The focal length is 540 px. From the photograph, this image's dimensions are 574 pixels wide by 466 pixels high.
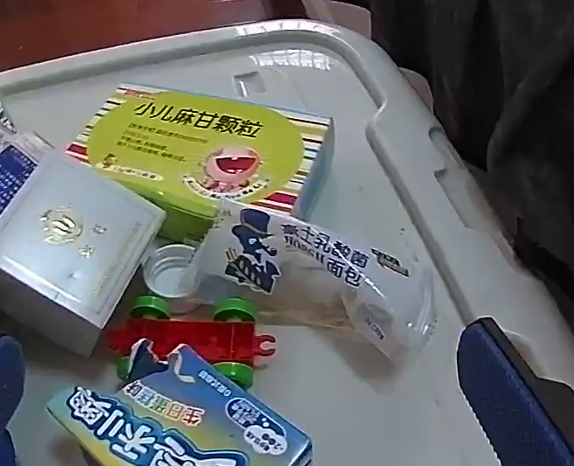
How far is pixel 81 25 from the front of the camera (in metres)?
1.107

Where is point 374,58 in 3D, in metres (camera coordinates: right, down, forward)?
(0.061, -0.118, 0.350)

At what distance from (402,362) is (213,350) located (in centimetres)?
7.5

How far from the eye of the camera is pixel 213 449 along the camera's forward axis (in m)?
0.152

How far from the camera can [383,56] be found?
1.156 ft

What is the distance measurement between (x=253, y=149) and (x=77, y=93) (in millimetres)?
159

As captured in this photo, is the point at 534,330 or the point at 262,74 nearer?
the point at 534,330

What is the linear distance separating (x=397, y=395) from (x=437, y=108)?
0.735ft

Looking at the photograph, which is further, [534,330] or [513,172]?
[513,172]

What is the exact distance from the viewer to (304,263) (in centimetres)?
21.8

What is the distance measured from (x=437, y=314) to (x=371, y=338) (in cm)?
4.4

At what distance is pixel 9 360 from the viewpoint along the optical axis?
9.5cm

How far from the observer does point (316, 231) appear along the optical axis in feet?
0.681

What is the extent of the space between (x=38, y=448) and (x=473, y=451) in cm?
17.3

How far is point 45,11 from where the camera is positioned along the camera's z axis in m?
1.164

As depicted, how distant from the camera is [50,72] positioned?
1.129 feet

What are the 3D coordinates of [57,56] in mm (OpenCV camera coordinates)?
(-484, -369, 1021)

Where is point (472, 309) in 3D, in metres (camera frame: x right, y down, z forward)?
(0.082, 0.035, 0.228)

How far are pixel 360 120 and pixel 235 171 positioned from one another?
0.105 metres

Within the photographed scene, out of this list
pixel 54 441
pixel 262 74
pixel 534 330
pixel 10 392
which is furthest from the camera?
pixel 262 74

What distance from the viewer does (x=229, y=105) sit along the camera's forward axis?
0.910 feet

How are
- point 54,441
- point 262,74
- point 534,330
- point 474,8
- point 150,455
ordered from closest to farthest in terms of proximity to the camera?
point 150,455 < point 54,441 < point 534,330 < point 474,8 < point 262,74

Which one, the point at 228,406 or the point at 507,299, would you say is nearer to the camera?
the point at 228,406
